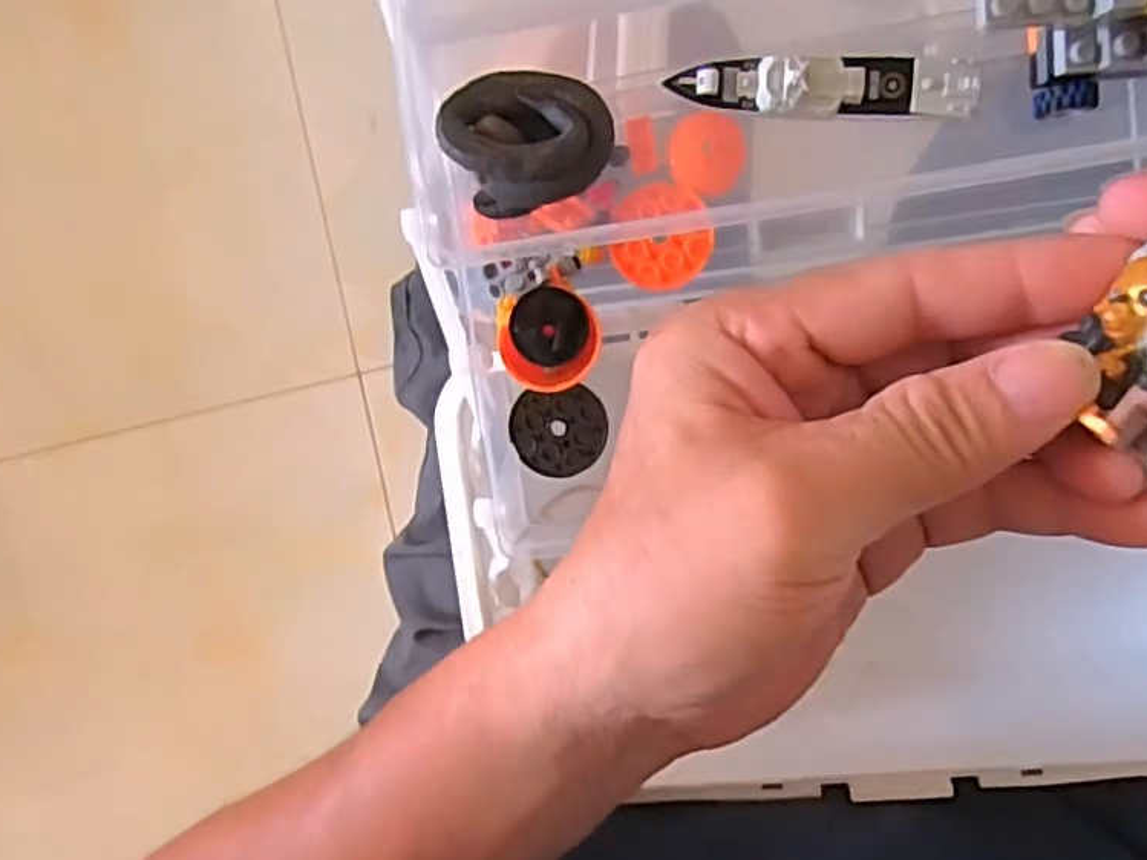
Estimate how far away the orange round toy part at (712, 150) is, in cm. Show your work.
Opposite edges: (707, 112), (707, 198)
Actual size ≈ 2.6 cm
Apparent size = 198 - 112 = 86 px
Focal length ≈ 880 px
Depth = focal length * actual size / apparent size = 880 * 2.6 / 86 = 26.6 cm
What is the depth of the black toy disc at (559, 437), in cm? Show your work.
Opposite edges: (508, 432), (609, 432)
Actual size ≈ 3.2 cm
Apparent size = 609 - 508 = 101 px
Depth = focal length * actual size / apparent size = 880 * 3.2 / 101 = 27.9 cm
